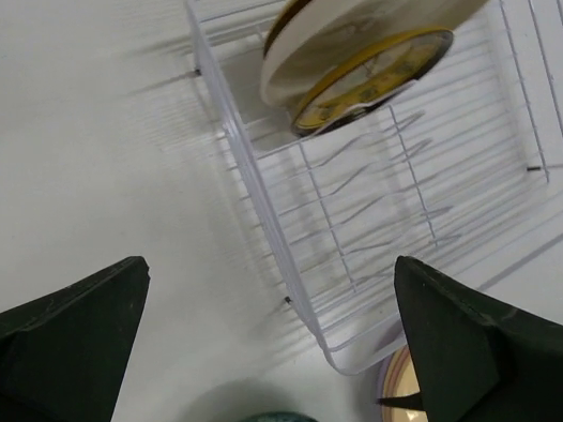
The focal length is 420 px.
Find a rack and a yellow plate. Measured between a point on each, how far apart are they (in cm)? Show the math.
Rack: at (460, 177), depth ≈ 48.9 cm
Yellow plate: at (363, 83), depth ≈ 32.1 cm
Gap in the image plane ≈ 15.6 cm
Depth gap = 48.9 − 32.1 = 16.8 cm
Straight-line distance = √(gap in the image plane² + depth gap²) = √(15.6² + 16.8²) = 22.9 cm
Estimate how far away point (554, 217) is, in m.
0.549
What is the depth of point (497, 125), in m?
0.507
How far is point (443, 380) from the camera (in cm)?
10.5
